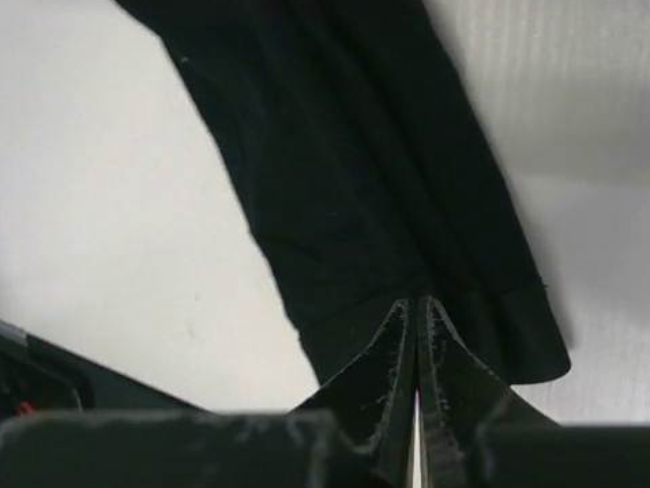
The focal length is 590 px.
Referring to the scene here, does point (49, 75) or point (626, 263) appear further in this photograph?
point (49, 75)

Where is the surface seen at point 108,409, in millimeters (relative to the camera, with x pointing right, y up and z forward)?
(-129, -99, 378)

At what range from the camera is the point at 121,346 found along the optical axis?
0.34 m

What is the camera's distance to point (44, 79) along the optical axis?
0.943 feet

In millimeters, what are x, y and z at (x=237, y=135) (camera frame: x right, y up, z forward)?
(-31, 39, 217)

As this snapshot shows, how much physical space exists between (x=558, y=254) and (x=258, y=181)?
0.11 metres

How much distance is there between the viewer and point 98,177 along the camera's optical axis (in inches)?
11.49

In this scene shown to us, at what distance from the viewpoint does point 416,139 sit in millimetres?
174

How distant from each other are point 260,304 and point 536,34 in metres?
0.16

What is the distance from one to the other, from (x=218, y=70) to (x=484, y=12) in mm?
96

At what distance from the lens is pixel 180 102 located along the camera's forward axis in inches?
9.36

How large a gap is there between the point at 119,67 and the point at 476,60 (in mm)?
157

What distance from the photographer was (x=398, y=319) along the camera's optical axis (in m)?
0.12

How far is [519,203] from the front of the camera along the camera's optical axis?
0.540 feet

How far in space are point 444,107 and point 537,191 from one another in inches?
1.42

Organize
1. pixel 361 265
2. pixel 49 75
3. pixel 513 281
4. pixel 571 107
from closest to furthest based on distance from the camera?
pixel 571 107 < pixel 513 281 < pixel 361 265 < pixel 49 75

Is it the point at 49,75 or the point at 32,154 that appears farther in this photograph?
the point at 32,154

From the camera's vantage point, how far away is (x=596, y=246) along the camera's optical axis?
154 mm

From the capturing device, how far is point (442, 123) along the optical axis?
0.17 metres

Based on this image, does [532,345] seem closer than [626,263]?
No

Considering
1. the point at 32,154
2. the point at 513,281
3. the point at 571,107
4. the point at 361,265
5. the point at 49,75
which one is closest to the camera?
the point at 571,107

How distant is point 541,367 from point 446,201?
60 mm

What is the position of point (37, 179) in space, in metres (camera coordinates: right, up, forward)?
(-0.145, 0.034, 0.326)
